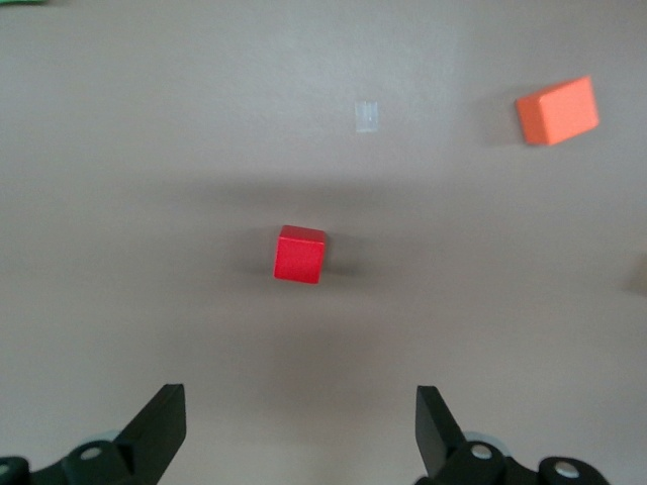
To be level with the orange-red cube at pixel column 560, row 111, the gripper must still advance 0.23 m.
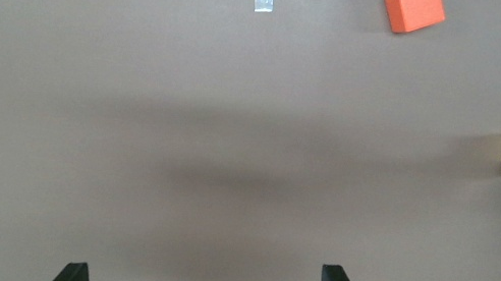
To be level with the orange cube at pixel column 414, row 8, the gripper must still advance 0.34 m.
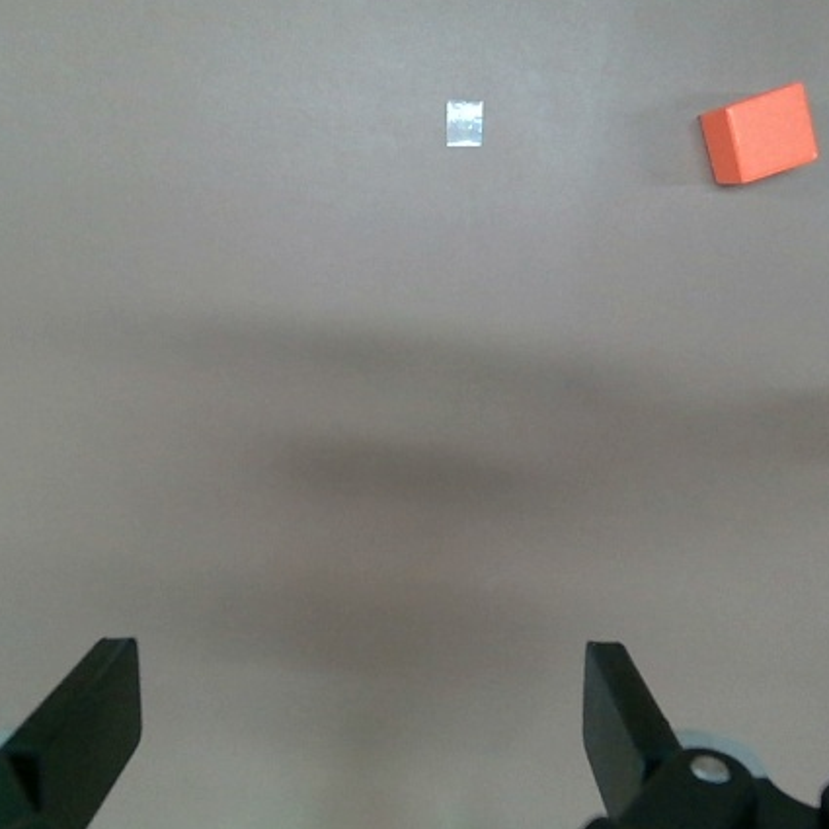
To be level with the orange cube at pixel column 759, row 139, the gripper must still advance 0.33 m.
